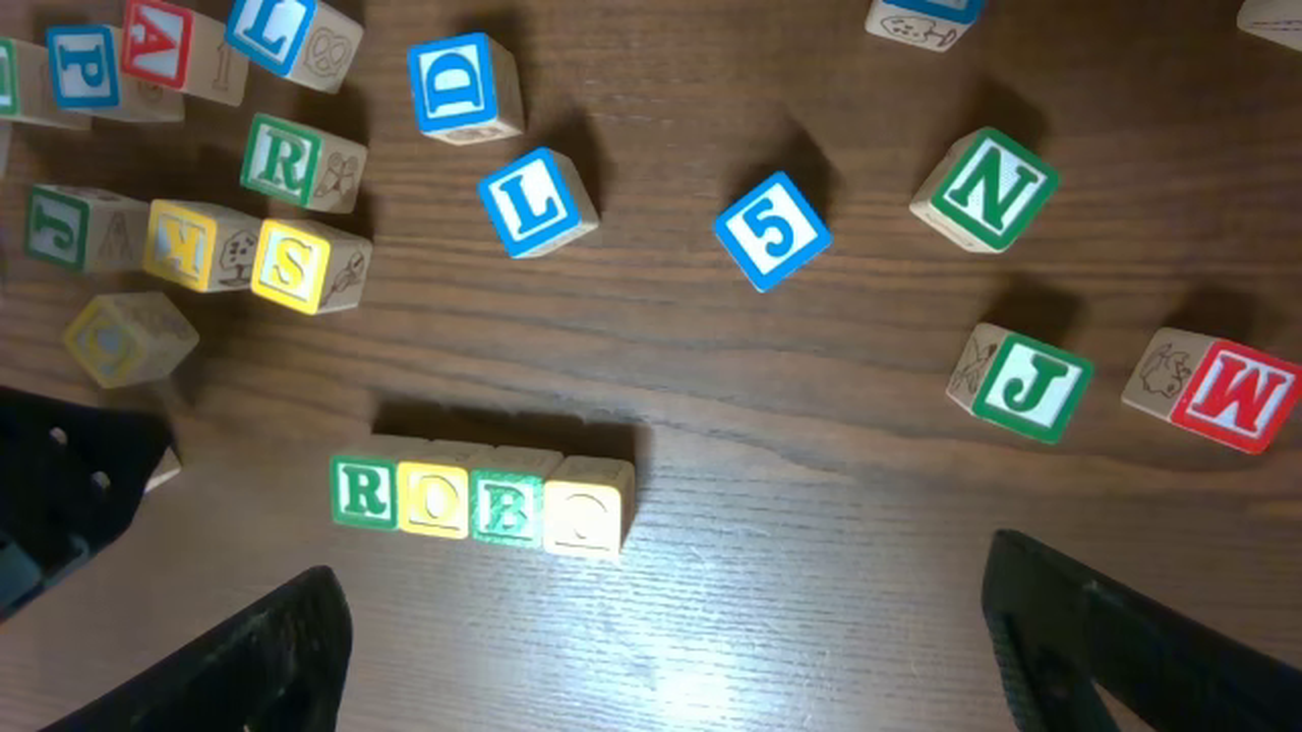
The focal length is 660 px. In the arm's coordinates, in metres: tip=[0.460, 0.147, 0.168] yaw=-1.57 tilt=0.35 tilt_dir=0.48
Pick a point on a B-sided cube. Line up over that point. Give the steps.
B-sided cube: at (462, 74)
Spot straight below the gripper: (718, 396)
Offset right in the picture ≈ -0.089 m
Offset up in the picture ≈ 0.118 m
Picture right, in the arm's axes = (cos(yaw), sin(yaw)) = (cos(-1.57), sin(-1.57)) = (0.001, -1.000)
Picture up, in the arm's axes = (-sin(yaw), cos(yaw)) = (1.000, 0.001)
Move = offset right * picture right + offset up * picture up = -0.089 * (0.001, -1.000) + 0.118 * (1.000, 0.001) = (0.118, 0.089) m
Target = tip + move = (0.460, 0.147) + (0.118, 0.089) = (0.578, 0.236) m
Distance to move = sqrt(0.118^2 + 0.089^2) = 0.148 m
Lined up before the move (within 0.02 m)? 0.148 >= 0.02, so no
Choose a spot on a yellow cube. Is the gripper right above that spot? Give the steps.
Yellow cube: at (314, 261)
Spot straight below the gripper: (718, 396)
Offset right in the picture ≈ -0.153 m
Offset up in the picture ≈ 0.054 m
Picture right, in the arm's axes = (cos(yaw), sin(yaw)) = (cos(-1.57), sin(-1.57)) = (0.001, -1.000)
Picture up, in the arm's axes = (-sin(yaw), cos(yaw)) = (1.000, 0.001)
Move = offset right * picture right + offset up * picture up = -0.153 * (0.001, -1.000) + 0.054 * (1.000, 0.001) = (0.054, 0.153) m
Target = tip + move = (0.460, 0.147) + (0.054, 0.153) = (0.514, 0.300) m
Distance to move = sqrt(0.054^2 + 0.153^2) = 0.162 m
Lined up (within 0.02 m)? 0.162 >= 0.02, so no
